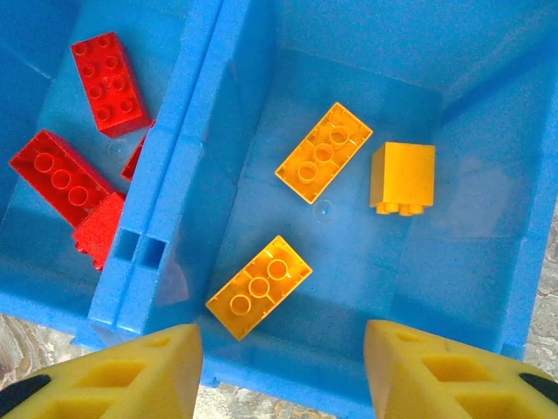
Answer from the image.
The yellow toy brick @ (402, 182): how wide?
4 centimetres.
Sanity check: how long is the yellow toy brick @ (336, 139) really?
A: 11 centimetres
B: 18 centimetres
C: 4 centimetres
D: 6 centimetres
D
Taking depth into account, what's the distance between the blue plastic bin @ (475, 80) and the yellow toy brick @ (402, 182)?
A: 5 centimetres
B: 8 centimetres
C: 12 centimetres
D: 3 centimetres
B
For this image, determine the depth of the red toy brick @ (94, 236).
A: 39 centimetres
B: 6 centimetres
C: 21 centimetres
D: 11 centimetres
C
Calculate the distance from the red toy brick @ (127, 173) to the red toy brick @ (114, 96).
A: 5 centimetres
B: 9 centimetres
A
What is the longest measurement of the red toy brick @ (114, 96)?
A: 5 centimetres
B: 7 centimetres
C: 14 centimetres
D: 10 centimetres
B
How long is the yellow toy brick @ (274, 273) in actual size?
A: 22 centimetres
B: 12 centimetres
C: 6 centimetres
C
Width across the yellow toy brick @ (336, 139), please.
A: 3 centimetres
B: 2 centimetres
A
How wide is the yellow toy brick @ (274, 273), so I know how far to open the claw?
3 centimetres.
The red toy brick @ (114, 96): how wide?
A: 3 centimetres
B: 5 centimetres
A
